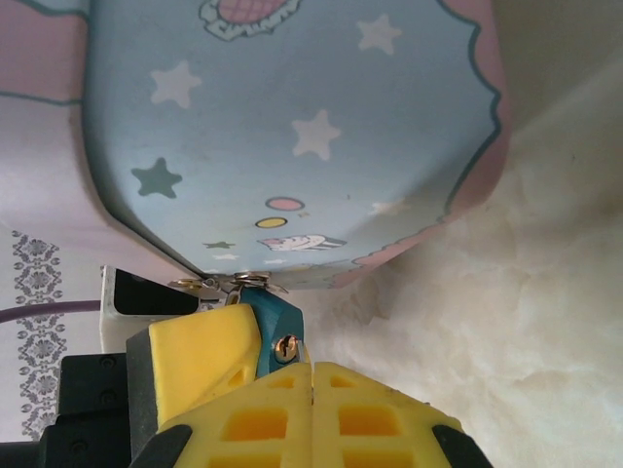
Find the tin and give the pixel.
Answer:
[293,126]

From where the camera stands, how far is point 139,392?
0.402 feet

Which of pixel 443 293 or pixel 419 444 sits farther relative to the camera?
pixel 443 293

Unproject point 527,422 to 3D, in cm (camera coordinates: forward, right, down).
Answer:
(12.5, 7.1, 6.1)

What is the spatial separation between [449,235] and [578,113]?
63 millimetres

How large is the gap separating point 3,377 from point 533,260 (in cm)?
79.7

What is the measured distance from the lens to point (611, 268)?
0.094m

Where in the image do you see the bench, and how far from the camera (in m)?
[555, 292], 0.110 m

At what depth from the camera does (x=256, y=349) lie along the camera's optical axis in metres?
0.114

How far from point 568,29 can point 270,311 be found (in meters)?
0.111

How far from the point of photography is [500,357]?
5.21 inches

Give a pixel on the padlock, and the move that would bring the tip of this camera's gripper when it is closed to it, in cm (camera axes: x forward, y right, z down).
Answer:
(275, 315), offset (2.2, -1.1, -1.2)

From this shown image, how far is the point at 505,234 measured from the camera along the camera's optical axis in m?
0.124

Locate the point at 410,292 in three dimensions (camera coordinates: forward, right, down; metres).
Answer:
(0.180, 0.046, 0.025)

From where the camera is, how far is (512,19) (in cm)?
11.1

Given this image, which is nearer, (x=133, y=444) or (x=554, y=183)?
(x=554, y=183)

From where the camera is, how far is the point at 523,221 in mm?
117

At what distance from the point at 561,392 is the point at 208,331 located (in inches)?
4.17

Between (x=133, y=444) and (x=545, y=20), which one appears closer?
(x=545, y=20)

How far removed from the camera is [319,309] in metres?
0.302
